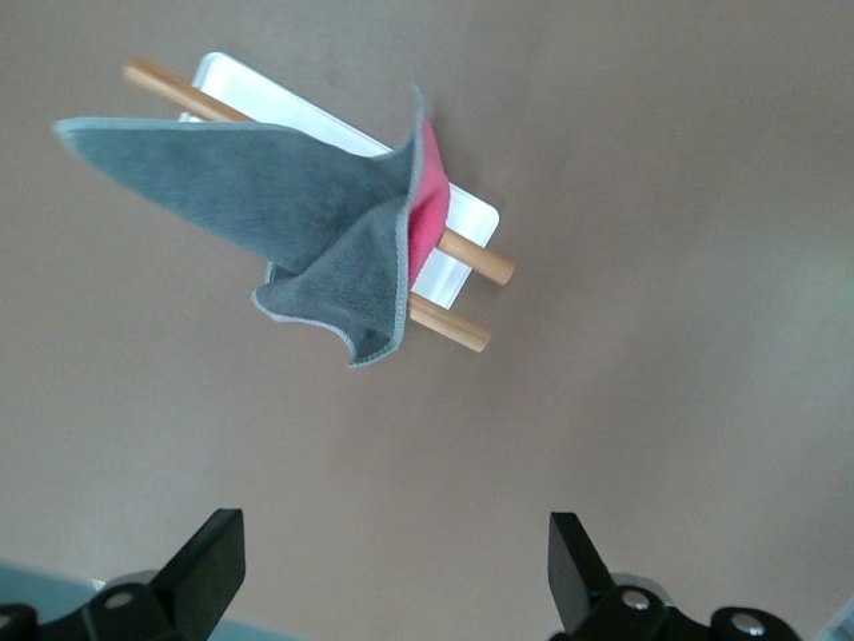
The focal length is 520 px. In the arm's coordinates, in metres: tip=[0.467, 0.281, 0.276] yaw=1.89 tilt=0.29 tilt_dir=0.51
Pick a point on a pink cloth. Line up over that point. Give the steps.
Pink cloth: pixel (429, 214)
Spot straight below the gripper: (398, 341)
Offset right in the picture ~ 0.019 m
Offset up in the picture ~ 0.073 m
Picture right, in the arm's axes = (cos(yaw), sin(yaw)) = (cos(1.89), sin(1.89)) = (-0.314, 0.949)
Picture up, in the arm's axes = (-sin(yaw), cos(yaw)) = (-0.949, -0.314)
Move = offset right * picture right + offset up * picture up = 0.019 * (-0.314, 0.949) + 0.073 * (-0.949, -0.314) = (-0.075, -0.005) m
New position = tip + move = (0.467, 0.281) + (-0.075, -0.005) = (0.392, 0.276) m
Length of the move = sqrt((-0.075)**2 + (-0.005)**2) = 0.075 m
Lined up already (within 0.02 m)? 0.075 >= 0.02, so no
